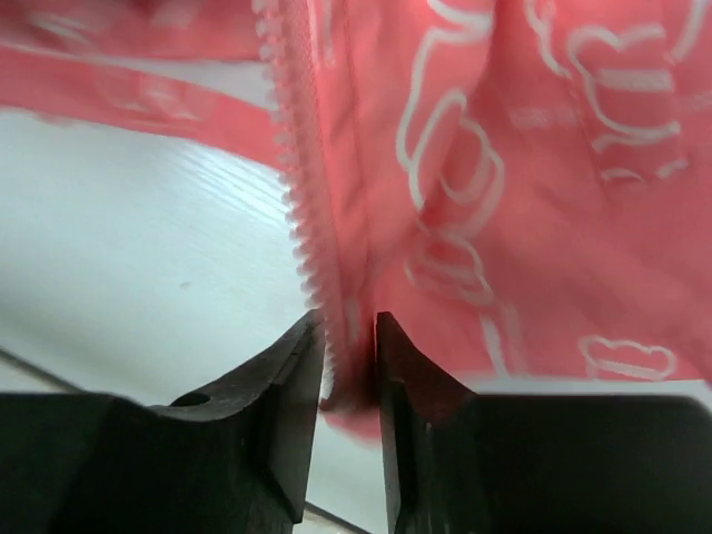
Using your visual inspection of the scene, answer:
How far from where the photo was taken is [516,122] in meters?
0.164

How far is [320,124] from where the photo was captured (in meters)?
0.124

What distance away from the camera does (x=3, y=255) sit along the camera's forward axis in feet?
0.778

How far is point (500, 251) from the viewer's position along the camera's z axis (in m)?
0.182

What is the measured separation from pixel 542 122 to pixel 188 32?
0.139 meters

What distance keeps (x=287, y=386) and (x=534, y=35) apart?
0.461 ft

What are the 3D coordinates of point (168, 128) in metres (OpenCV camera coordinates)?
(-0.086, -0.059, 0.189)

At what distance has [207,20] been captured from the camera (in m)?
0.163

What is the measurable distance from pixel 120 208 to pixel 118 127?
0.129 feet

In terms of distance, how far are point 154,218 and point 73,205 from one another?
1.73 inches

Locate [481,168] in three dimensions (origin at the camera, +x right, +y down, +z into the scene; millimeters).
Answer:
(45, -37, 170)

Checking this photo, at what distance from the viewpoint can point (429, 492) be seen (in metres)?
0.055

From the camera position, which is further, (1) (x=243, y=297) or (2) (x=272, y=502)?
(1) (x=243, y=297)

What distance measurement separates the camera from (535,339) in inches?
7.70

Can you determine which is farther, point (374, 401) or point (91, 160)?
point (91, 160)

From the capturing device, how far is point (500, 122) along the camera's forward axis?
0.539 ft

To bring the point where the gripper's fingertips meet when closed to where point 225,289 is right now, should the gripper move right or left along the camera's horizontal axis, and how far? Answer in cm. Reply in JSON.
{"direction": "left", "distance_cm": 6.5}

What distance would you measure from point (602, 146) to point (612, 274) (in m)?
0.053

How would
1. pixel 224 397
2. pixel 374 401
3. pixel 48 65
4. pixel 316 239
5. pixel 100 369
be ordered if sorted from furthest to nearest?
pixel 100 369 > pixel 48 65 > pixel 374 401 > pixel 316 239 > pixel 224 397

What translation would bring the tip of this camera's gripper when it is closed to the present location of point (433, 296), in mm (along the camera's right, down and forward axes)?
(35, -5, 43)

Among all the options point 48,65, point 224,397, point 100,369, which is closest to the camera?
point 224,397

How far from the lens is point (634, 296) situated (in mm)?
182

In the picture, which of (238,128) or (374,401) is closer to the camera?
(374,401)

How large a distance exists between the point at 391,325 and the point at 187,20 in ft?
0.455

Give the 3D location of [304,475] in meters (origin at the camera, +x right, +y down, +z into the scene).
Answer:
(-0.016, 0.056, 0.115)

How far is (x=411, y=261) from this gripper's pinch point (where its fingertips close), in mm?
47

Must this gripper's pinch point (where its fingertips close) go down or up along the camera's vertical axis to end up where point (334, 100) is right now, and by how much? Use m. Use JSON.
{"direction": "up", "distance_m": 0.067}
